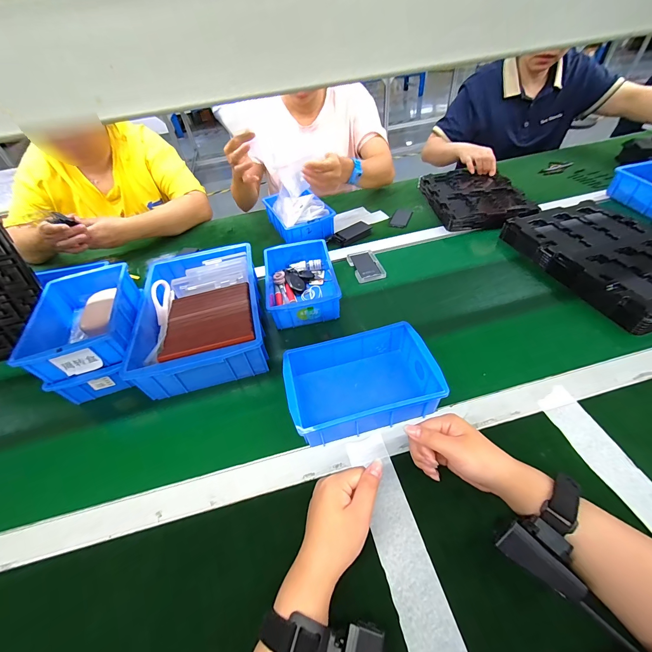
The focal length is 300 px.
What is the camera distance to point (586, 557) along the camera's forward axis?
11.06 inches

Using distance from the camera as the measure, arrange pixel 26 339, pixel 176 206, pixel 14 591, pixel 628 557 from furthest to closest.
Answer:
1. pixel 176 206
2. pixel 26 339
3. pixel 14 591
4. pixel 628 557

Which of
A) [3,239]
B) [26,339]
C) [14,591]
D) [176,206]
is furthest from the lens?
[176,206]

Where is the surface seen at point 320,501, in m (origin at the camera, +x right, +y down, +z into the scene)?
(-0.005, 0.177, 0.300)

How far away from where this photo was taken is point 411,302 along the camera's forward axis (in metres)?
0.583

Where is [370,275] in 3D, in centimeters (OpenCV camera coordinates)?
(9.5, -10.9, 64.4)

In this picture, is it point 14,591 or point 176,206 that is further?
point 176,206

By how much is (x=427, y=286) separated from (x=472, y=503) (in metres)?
0.386

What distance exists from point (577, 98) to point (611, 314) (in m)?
0.974

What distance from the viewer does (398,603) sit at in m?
0.295

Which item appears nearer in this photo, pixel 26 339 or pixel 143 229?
pixel 26 339

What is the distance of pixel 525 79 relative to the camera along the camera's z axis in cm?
99.9

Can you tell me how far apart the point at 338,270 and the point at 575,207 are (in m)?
0.594

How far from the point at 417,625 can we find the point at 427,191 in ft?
3.038

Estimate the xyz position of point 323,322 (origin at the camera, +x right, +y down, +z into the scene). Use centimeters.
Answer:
(-0.5, -0.7, 56.6)

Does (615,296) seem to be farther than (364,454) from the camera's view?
Yes

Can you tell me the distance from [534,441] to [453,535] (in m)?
0.167

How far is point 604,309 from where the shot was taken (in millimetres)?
530

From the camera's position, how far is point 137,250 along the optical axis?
2.704 ft

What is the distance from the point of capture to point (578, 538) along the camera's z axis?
0.288 metres

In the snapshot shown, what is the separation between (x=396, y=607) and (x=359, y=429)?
0.182 meters

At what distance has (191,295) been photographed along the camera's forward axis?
53.6 cm

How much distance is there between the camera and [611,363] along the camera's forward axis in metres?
0.448
